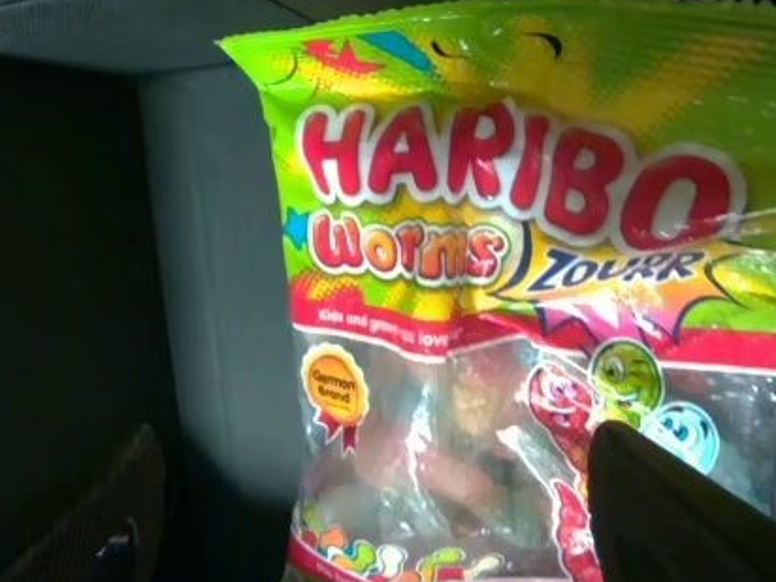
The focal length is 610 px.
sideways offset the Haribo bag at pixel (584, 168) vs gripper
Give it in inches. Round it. 2 to the right
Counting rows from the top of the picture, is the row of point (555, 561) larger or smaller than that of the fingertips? larger
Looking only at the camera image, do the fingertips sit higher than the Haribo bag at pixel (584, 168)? no
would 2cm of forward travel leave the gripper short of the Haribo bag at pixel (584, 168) yes
